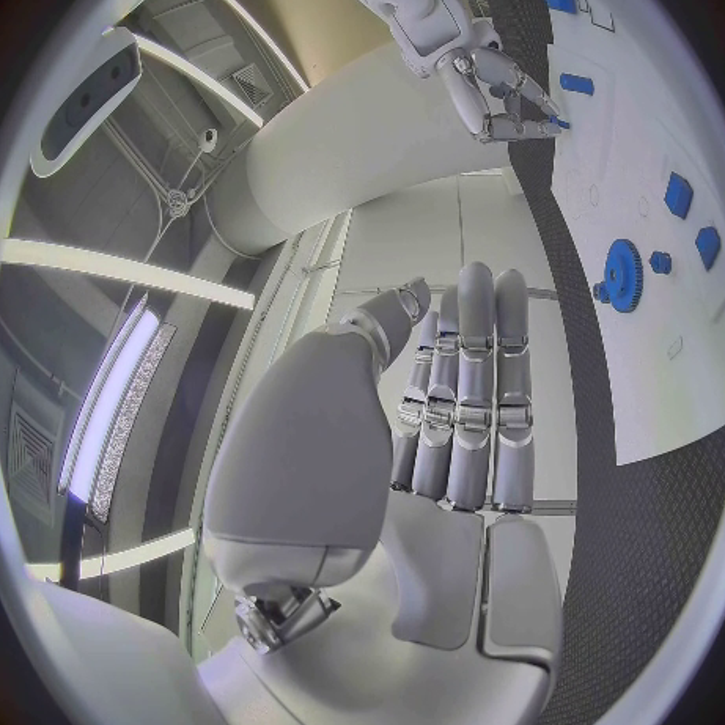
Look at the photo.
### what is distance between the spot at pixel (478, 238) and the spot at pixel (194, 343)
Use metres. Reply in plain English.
Somewhere around 2.16 m.

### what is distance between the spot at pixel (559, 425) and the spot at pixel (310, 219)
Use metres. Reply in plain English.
Somewhere around 1.77 m.

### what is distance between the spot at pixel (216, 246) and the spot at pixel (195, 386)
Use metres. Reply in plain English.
Somewhere around 0.94 m.

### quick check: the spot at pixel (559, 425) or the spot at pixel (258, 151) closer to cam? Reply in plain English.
The spot at pixel (559, 425) is closest.

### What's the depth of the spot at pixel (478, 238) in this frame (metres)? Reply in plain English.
Depth: 1.10 m.

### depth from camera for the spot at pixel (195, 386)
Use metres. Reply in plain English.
1.44 m or so.

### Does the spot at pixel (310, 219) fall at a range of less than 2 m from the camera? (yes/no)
Yes.

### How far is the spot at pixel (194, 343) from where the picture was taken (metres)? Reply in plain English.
The depth is 1.46 m.

